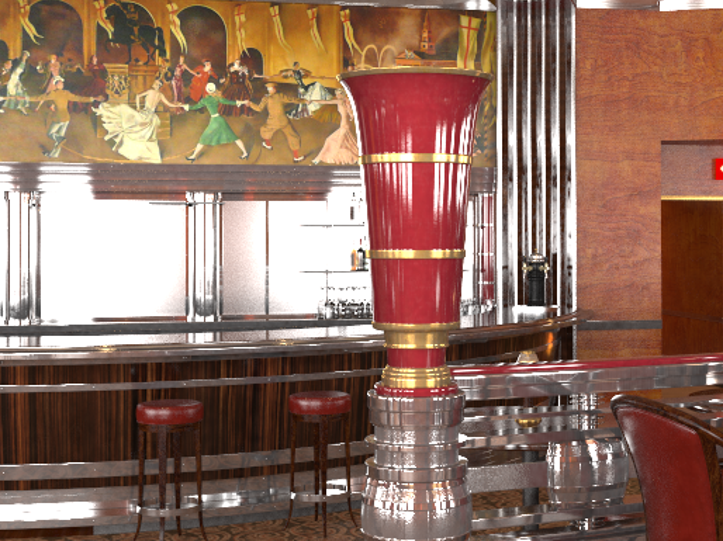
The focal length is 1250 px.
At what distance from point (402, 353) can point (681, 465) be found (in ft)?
2.54

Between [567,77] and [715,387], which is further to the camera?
[715,387]

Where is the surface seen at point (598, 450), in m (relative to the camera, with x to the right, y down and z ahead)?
(0.68, 0.52, 3.55)

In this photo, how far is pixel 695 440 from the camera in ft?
9.99

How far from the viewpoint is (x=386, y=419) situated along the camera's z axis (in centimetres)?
298

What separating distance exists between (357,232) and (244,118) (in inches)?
53.0

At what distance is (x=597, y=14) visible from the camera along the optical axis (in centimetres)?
1029

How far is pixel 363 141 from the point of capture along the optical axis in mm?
2990

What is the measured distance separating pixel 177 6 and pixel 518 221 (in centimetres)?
327

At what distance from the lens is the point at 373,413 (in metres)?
3.02

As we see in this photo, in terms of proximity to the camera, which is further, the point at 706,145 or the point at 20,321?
the point at 706,145

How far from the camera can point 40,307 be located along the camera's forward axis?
398 inches

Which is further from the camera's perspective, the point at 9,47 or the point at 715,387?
the point at 715,387

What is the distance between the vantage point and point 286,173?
33.4 ft

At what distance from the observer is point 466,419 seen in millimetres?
3409

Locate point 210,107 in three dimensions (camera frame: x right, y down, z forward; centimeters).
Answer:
(-121, -131, 1009)

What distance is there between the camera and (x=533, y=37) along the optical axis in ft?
33.8

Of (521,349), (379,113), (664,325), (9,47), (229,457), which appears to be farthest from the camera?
(664,325)

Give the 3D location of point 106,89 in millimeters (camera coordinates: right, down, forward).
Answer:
(-2003, -1432, 9966)

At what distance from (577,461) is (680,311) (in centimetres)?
1124

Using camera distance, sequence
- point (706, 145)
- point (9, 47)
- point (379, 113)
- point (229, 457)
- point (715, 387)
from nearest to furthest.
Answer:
point (379, 113)
point (229, 457)
point (9, 47)
point (706, 145)
point (715, 387)

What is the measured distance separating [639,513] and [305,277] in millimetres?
6720

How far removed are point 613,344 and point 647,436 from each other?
7.33 meters
